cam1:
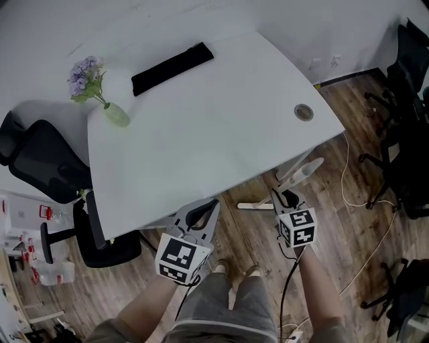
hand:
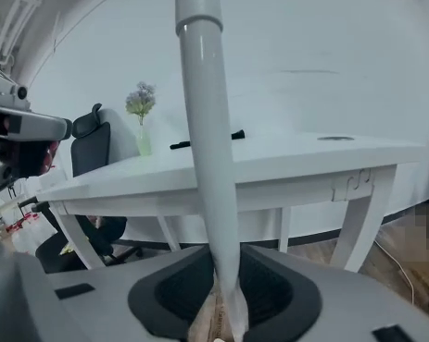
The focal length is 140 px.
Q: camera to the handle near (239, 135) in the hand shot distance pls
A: 595 millimeters
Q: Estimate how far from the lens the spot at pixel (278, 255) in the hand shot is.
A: 77 millimeters
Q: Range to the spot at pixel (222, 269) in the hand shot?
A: 93 millimeters
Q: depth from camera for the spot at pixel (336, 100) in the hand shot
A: 541 millimeters
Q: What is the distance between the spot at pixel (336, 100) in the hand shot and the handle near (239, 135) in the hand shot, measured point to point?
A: 572 millimeters
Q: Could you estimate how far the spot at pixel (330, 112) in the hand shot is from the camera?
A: 566 millimeters
